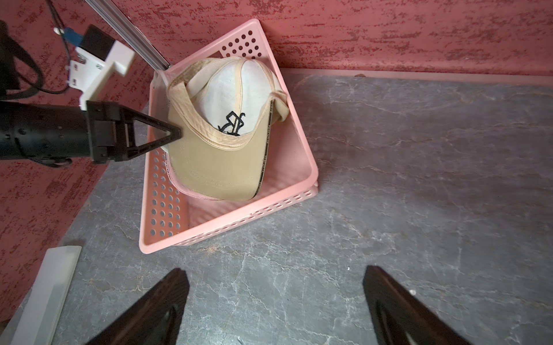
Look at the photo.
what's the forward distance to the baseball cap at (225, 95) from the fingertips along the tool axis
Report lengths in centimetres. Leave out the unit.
28.5
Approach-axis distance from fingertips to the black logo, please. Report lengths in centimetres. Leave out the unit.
25.6
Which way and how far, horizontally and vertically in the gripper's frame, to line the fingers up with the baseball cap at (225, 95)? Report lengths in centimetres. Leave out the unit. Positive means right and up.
[-8.4, 4.5]
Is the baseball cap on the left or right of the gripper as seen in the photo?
left
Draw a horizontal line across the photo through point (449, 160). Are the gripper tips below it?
yes
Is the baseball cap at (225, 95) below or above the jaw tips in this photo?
above
